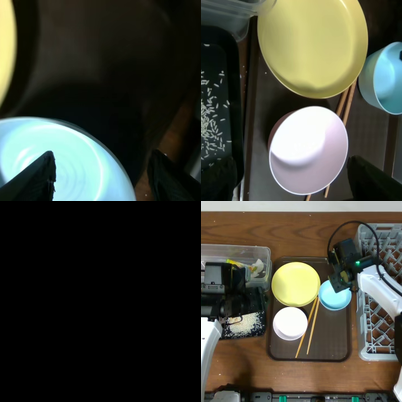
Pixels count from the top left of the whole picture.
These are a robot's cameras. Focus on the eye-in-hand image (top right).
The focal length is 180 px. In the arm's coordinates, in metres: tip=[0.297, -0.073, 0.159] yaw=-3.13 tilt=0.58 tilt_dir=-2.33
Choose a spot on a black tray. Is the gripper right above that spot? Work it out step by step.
Black tray: at (224, 53)
Going straight down, the gripper lands at: (241, 121)
Gap right in the image: about -0.018 m
Gap up in the image: about 0.086 m
Image right, in the arm's axes = (cos(yaw), sin(yaw)) = (cos(-3.13), sin(-3.13)) = (-1.000, -0.012)
Image up, in the arm's axes = (-sin(yaw), cos(yaw)) = (0.012, -1.000)
Move = gap right * image right + gap up * image up = -0.018 * (-1.000, -0.012) + 0.086 * (0.012, -1.000) = (0.019, -0.086) m
Target = tip + move = (0.297, -0.073) + (0.019, -0.086) = (0.316, -0.159) m
Distance to move = sqrt(0.019^2 + (-0.086)^2) = 0.088 m
Lined up (within 0.02 m)? 0.088 >= 0.02, so no
